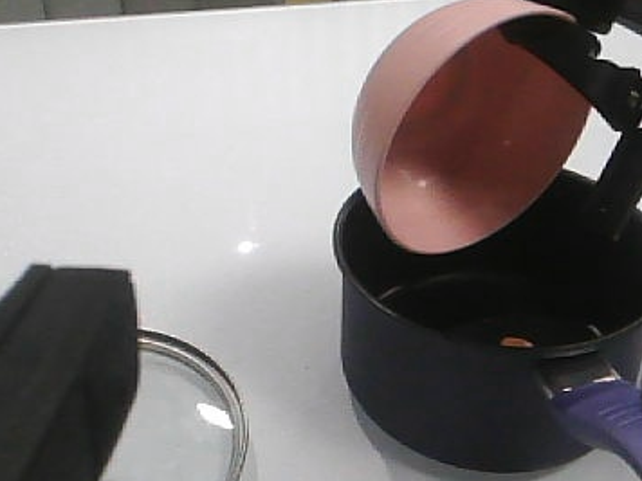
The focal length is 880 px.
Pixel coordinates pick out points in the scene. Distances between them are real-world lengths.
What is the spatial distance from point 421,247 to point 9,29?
0.62m

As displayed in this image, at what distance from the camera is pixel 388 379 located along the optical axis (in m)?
0.43

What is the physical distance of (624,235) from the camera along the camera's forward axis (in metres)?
0.47

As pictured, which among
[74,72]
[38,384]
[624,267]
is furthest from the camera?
[74,72]

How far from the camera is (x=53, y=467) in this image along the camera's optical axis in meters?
0.09

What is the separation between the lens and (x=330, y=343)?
20.33 inches

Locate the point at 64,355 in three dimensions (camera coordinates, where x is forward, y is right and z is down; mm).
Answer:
(94, -25, 11)

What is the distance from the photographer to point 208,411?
480 millimetres

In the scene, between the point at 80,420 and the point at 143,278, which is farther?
the point at 143,278

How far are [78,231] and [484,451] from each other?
1.050ft

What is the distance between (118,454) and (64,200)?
0.792ft

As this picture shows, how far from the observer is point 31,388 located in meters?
0.09

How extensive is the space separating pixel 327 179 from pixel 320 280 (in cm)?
12.3

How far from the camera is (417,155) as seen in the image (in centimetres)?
44.8

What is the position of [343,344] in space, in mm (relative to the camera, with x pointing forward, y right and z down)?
(476, 12, 54)

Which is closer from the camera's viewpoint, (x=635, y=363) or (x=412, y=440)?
(x=635, y=363)

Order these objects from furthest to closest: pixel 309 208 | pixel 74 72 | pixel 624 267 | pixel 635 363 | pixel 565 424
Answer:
pixel 74 72 → pixel 309 208 → pixel 624 267 → pixel 635 363 → pixel 565 424

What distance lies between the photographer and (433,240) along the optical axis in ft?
1.44

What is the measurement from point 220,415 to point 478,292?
0.17 meters

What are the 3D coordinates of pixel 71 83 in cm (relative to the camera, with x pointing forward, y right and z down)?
(79.5, -22.0, -13.9)

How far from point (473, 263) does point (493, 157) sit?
0.368ft

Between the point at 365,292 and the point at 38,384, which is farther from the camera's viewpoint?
the point at 365,292

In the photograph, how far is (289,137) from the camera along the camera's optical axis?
715 millimetres
